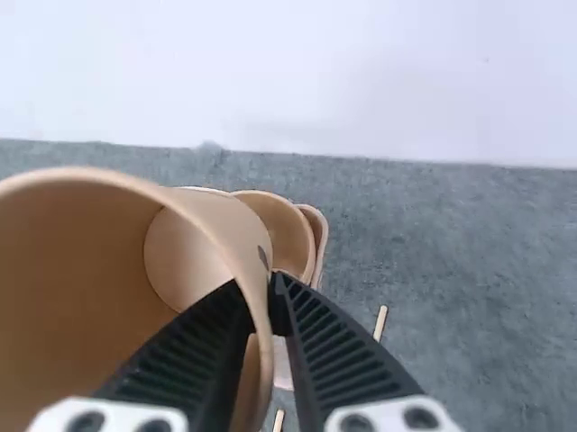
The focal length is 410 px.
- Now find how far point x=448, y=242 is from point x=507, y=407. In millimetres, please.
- Around 143 millimetres.
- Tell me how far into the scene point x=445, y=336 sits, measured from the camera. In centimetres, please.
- Roughly 33.5 centimetres.
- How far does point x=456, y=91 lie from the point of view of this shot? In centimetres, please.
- About 37.6 centimetres from the camera.
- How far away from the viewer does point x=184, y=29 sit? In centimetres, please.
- Its depth is about 35.0 centimetres.
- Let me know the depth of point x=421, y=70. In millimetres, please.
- 362 millimetres.
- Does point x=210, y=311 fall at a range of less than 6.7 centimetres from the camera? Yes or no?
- no
